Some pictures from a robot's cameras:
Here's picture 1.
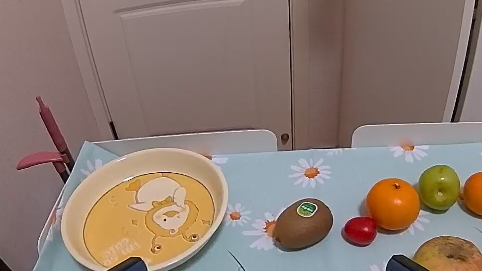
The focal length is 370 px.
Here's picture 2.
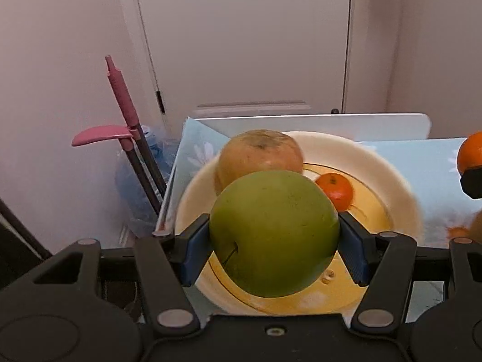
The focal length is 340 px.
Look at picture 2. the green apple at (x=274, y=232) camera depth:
11.7cm
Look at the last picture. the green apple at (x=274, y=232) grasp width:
4.9cm
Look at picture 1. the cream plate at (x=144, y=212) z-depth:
43.4cm
